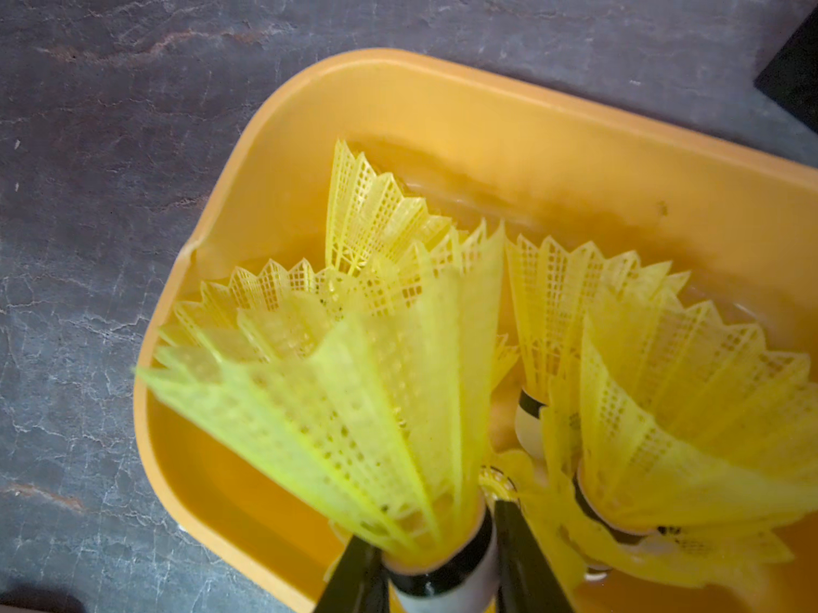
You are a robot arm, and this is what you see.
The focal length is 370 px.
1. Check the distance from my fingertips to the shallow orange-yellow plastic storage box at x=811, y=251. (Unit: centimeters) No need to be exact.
14 cm
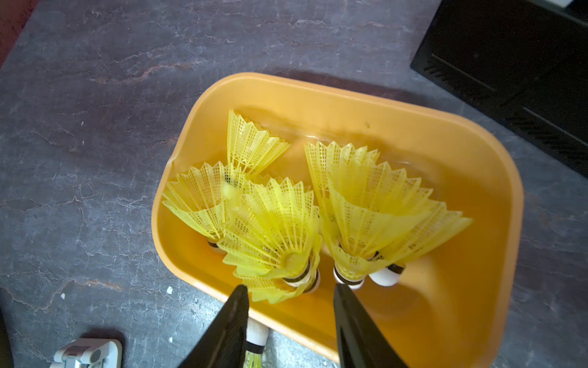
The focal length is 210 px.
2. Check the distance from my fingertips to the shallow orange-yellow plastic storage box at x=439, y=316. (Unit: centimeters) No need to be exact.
13 cm
